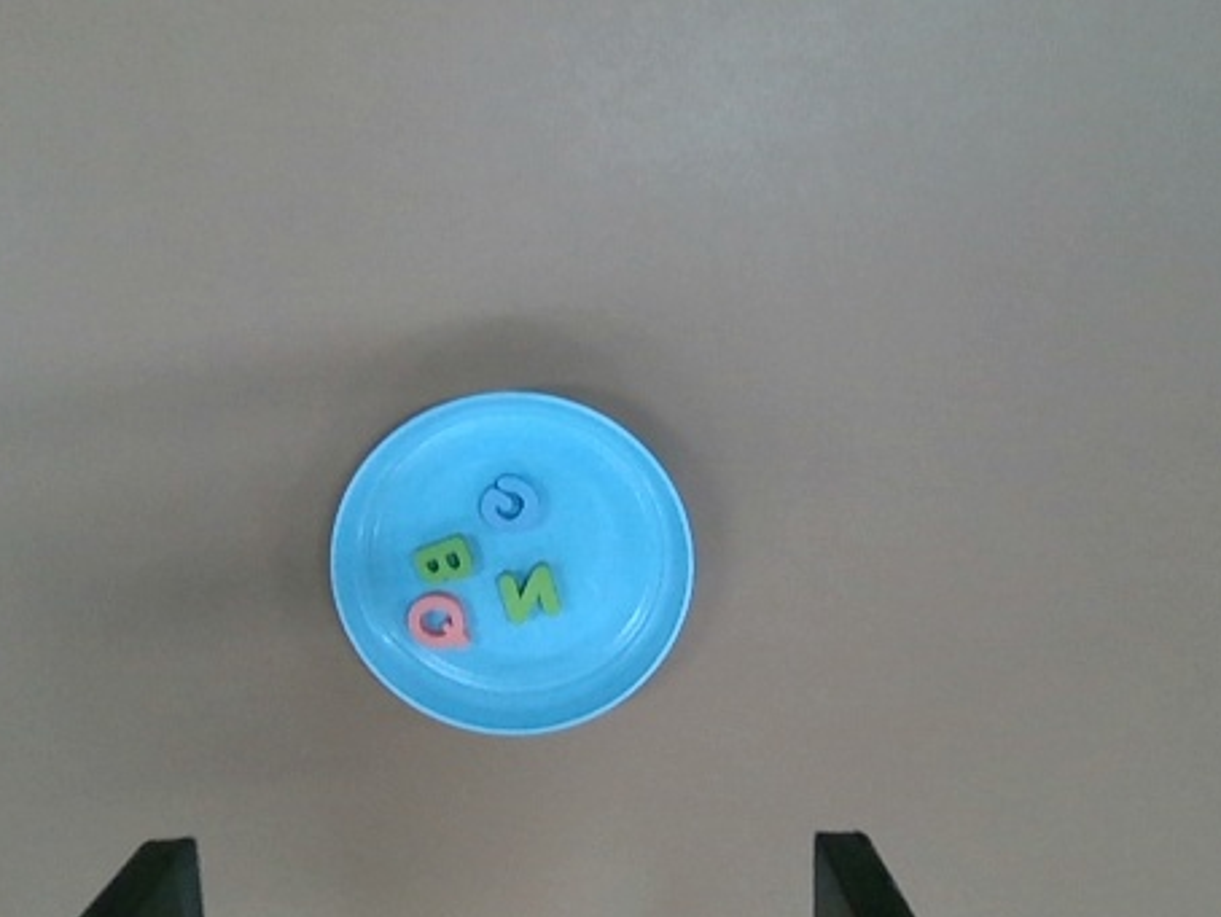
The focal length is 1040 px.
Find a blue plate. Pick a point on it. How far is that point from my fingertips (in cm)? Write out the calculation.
Where the fingertips would meet: at (507, 853), depth ≈ 16.4 cm
Blue plate: at (611, 525), depth ≈ 58.3 cm
Ahead = object depth - fingertip depth = 58.3 - 16.4 = 41.9 cm
Right of the fingertips ≈ 3.1 cm
Down from the fingertips ≈ -3.1 cm
Distance = √(ahead² + right² + down²) = √(41.9² + 3.1² + (-3.1)²) = 42.1 cm
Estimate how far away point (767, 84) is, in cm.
53.1
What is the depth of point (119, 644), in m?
0.602
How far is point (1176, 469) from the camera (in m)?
0.585
